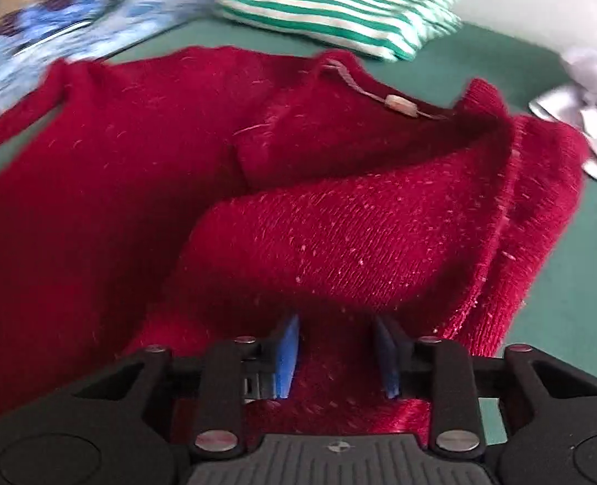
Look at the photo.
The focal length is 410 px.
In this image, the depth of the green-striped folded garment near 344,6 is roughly 35.8 cm.
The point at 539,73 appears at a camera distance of 32.2 cm.
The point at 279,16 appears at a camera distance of 40.0 cm.
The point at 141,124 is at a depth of 29.5 cm.
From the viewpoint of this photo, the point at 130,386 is 7.8 cm away.
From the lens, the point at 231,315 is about 14.4 cm away.
